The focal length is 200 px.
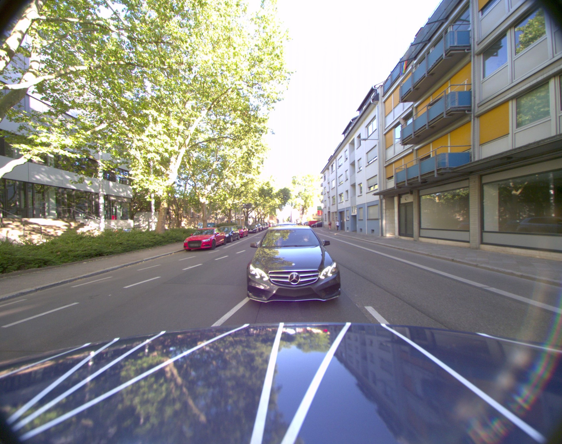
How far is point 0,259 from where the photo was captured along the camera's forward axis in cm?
616

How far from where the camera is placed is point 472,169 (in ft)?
26.5

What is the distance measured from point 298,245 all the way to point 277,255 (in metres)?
1.39

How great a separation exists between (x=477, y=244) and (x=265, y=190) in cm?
2716

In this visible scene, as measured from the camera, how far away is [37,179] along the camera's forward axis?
56.5ft

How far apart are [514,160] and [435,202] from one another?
6260mm

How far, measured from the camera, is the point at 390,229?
55.4ft

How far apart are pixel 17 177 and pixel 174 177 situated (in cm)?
1322

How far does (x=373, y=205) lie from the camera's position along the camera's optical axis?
19.3m

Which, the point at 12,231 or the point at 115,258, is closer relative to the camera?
the point at 115,258

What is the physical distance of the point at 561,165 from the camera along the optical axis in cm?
621

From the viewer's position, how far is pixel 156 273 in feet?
24.0

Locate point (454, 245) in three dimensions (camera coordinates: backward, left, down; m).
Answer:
(-10.21, -8.93, 1.07)

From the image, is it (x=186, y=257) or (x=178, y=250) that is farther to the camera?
(x=178, y=250)

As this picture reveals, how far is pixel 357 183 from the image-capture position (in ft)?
76.7

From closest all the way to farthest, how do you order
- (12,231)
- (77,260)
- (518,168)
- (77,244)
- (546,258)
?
(546,258) < (518,168) < (77,260) < (77,244) < (12,231)

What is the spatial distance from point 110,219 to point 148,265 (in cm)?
2200

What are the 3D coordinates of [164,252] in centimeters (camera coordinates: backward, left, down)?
(-1238, 738, 175)

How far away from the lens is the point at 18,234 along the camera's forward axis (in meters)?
11.6

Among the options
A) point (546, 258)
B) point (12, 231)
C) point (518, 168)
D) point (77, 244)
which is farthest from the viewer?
point (12, 231)

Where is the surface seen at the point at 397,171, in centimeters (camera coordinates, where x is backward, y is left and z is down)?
(-1528, -892, -406)

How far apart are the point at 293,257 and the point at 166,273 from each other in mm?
5519
